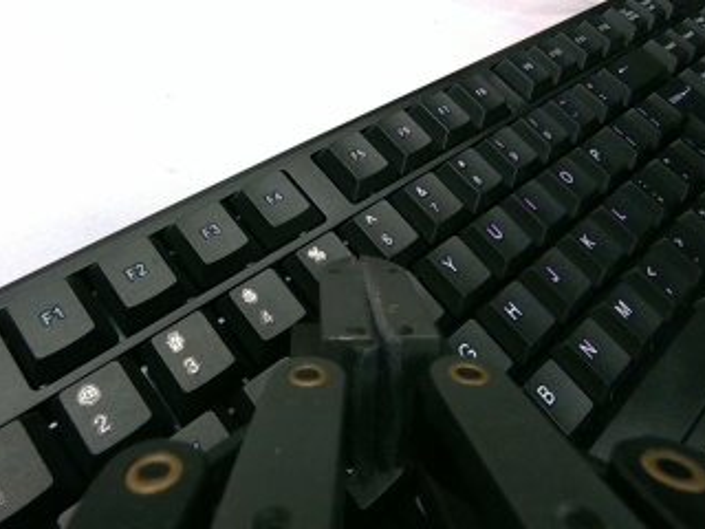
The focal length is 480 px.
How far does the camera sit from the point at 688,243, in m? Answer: 0.153 m.
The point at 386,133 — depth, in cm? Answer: 14.1 cm.
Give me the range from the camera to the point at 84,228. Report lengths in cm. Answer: 12.7 cm.
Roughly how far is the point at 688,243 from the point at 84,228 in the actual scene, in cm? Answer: 17.8 cm.
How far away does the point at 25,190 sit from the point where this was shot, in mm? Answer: 128 mm.
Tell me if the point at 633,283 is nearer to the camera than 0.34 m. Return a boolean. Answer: True
